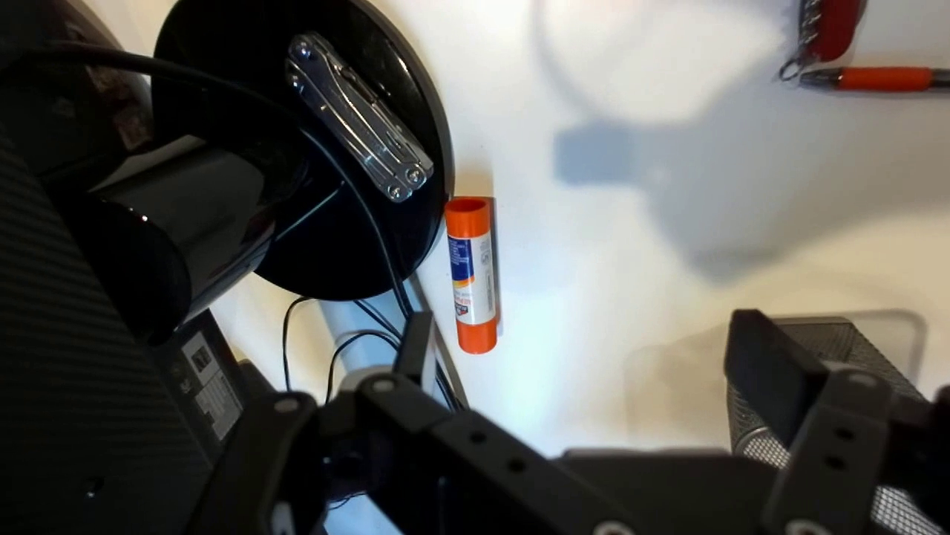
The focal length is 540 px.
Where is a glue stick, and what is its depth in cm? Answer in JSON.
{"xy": [466, 209], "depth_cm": 31.8}
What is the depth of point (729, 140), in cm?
28.9
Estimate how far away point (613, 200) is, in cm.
31.9
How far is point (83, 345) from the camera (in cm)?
18.5
